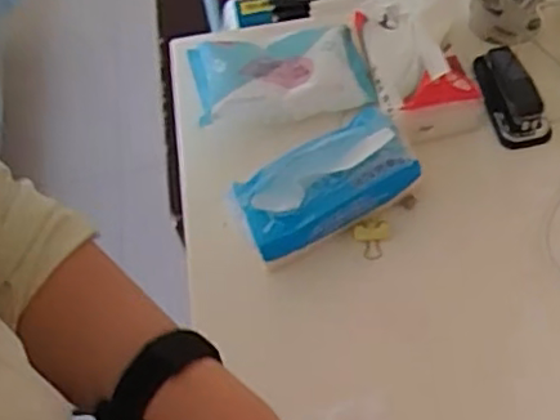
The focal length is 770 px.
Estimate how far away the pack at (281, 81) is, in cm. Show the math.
Endpoints: (195, 88), (367, 65)
Real span ≈ 17.8 cm
Span in the image = √((367 - 195)² + (88 - 65)²) = 174 px
Depth = focal length × real span / span in the image = 770 × 17.8 / 174 = 78.8 cm
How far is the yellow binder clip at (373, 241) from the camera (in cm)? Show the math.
Endpoints: (370, 218), (370, 260)
Real span ≈ 3.8 cm
Span in the image = 260 - 218 = 42 px
Depth = focal length × real span / span in the image = 770 × 3.8 / 42 = 69.7 cm
